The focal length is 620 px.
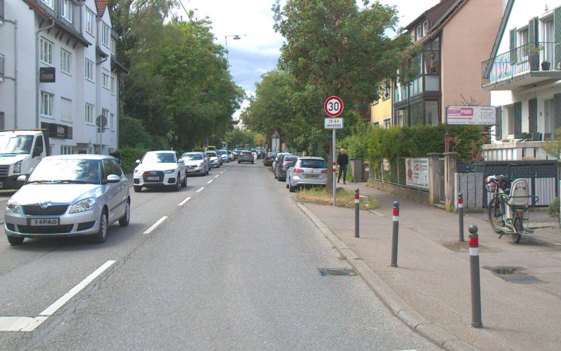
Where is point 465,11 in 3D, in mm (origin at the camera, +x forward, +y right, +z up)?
(32633, 9731, 8230)

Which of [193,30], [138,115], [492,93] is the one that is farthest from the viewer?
[193,30]

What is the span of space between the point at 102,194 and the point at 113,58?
35861mm

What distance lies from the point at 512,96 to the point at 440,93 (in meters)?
8.07

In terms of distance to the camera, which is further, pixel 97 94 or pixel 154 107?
pixel 154 107

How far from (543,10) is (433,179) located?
8254mm

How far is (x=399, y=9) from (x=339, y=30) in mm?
3364

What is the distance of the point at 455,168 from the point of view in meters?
17.0

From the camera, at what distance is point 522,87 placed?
2403 centimetres

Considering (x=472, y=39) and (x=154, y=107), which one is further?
(x=154, y=107)

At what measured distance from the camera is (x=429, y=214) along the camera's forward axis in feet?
53.6

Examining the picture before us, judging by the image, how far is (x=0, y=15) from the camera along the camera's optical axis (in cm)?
2896

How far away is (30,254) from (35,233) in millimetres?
622

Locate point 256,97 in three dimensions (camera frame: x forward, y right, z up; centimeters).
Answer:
(5375, -208, 645)

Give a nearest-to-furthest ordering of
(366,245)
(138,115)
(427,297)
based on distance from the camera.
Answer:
(427,297) → (366,245) → (138,115)

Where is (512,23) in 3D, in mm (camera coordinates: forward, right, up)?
(24822, 9226, 5785)

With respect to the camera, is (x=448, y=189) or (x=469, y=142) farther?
(x=469, y=142)

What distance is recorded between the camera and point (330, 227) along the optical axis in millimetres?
12995

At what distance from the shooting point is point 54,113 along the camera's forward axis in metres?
32.8

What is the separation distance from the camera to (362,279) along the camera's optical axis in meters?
7.83

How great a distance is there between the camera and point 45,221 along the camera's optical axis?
33.2ft

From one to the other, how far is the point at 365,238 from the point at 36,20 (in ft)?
80.4

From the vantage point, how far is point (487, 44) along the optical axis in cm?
3271
